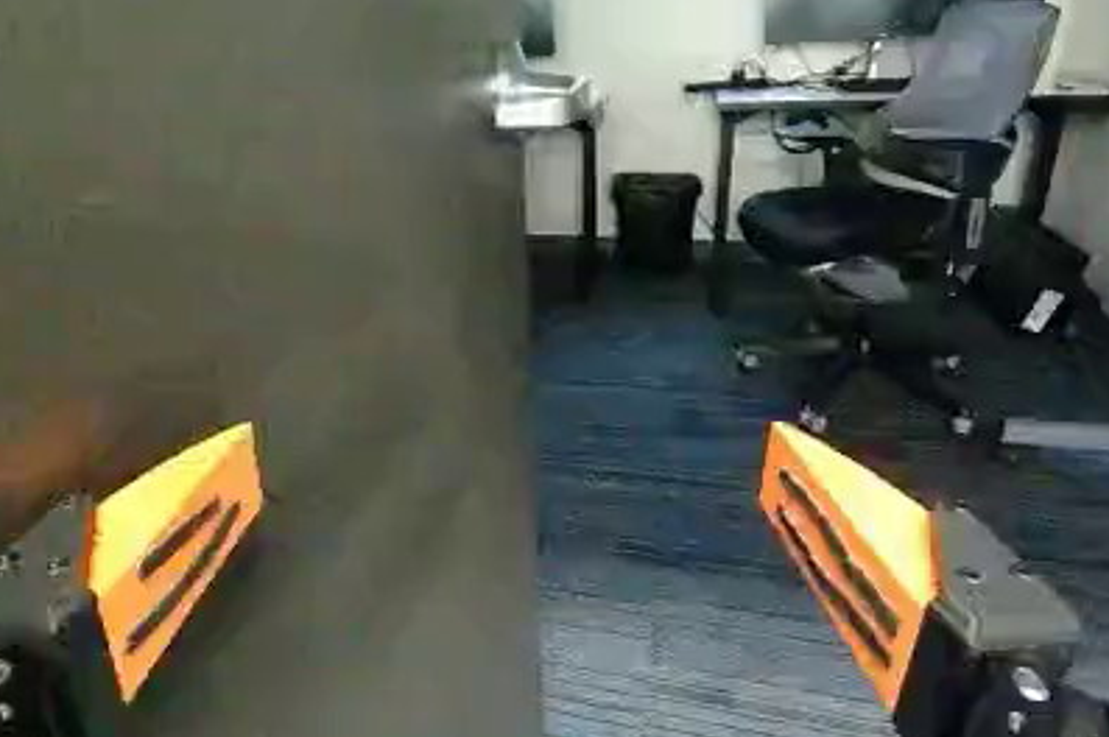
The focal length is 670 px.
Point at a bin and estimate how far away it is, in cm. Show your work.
Location: (657, 221)
Endpoints: (616, 221), (692, 226)
Apparent size = √((692 − 616)² + (226 − 221)²) = 76 px
Real size ≈ 31.5 cm
Depth = focal length × real size / apparent size = 670 × 31.5 / 76 = 277.7 cm
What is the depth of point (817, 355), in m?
2.129
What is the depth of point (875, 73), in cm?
257.6
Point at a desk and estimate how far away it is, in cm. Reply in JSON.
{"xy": [1085, 101], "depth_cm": 207.9}
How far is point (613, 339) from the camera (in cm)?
234.1
